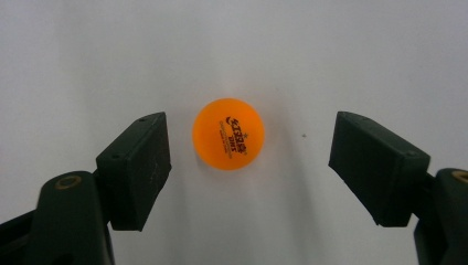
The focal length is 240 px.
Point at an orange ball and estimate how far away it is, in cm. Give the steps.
Location: (227, 133)
Edge pixels: (192, 134), (263, 134)
Size in the image = 263 - 192 = 71 px
Physical size ≈ 3.7 cm
Depth = focal length · physical size / size in the image = 240 · 3.7 / 71 = 12.5 cm
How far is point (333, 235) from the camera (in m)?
0.146
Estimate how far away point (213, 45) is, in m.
0.160
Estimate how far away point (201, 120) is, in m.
0.125
